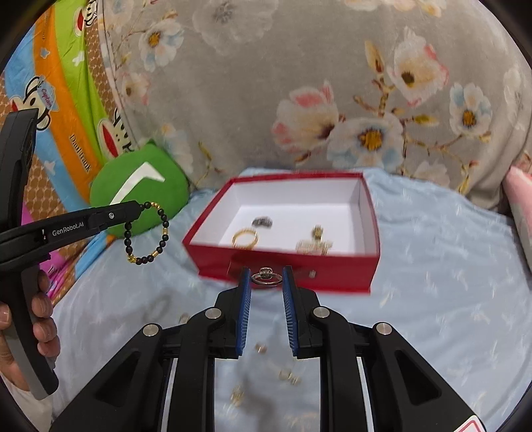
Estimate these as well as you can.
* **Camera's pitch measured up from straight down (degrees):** 58
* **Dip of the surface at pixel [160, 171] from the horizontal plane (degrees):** 54
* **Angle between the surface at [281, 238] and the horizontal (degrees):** 5
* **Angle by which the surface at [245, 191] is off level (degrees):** 88
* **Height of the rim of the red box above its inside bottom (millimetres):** 87
